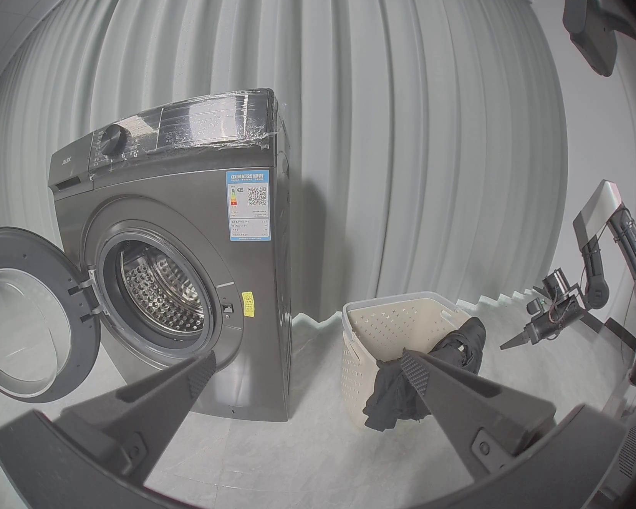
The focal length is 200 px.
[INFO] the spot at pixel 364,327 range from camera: 65 centimeters
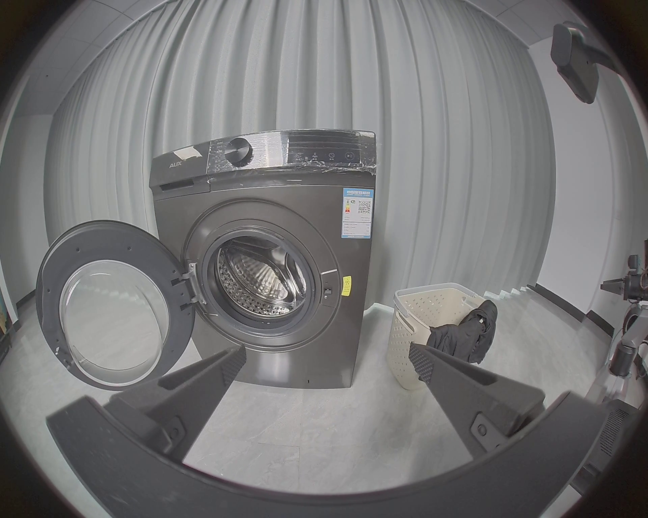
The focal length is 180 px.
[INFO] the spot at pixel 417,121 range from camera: 72 centimeters
